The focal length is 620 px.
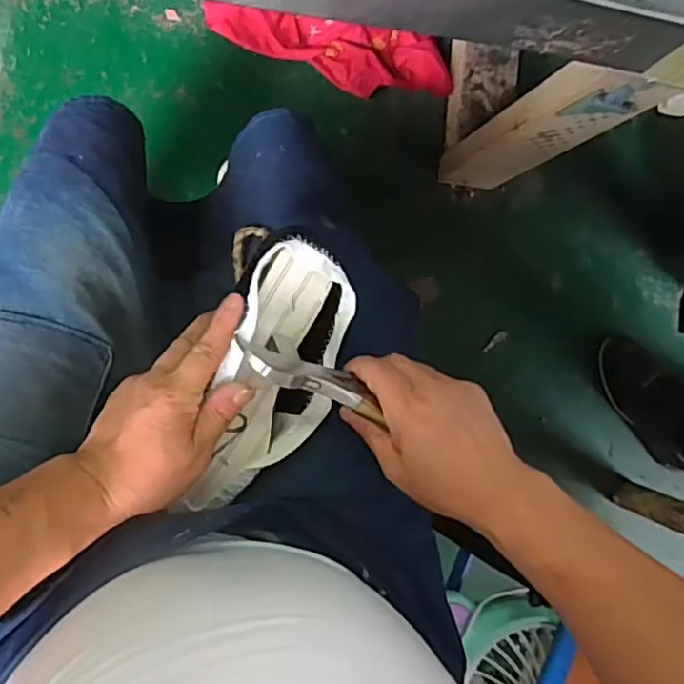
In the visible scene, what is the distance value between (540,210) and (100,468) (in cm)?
96.2

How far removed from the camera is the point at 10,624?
36.6cm

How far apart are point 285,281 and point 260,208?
0.11 m

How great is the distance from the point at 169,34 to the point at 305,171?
63.0 cm

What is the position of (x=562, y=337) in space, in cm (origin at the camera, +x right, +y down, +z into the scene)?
(38.0, -1.1, 114.7)

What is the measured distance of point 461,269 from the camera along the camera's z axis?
1.11m

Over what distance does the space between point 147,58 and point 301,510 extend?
840 mm

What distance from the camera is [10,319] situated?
408 mm

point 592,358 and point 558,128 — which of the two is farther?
point 592,358

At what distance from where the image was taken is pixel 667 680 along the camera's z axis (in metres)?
0.36

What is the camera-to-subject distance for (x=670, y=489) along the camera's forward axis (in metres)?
1.18

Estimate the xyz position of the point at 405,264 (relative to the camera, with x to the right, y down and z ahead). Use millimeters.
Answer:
(104, -138, 1099)

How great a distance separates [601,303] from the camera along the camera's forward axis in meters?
1.16

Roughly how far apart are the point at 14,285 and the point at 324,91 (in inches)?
28.75

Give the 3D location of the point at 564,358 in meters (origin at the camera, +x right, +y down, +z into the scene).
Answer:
(0.383, 0.025, 1.149)

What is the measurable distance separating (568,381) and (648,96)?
55.2 centimetres

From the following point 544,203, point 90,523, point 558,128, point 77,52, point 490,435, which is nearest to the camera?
point 90,523

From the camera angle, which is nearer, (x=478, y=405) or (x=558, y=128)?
(x=478, y=405)

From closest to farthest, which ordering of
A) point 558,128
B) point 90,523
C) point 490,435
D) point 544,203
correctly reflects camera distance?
1. point 90,523
2. point 490,435
3. point 558,128
4. point 544,203

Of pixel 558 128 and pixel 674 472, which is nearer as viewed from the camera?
pixel 558 128

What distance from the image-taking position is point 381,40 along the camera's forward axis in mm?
1033

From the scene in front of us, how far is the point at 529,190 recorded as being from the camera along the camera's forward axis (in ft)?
3.69

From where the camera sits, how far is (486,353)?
1.11 m
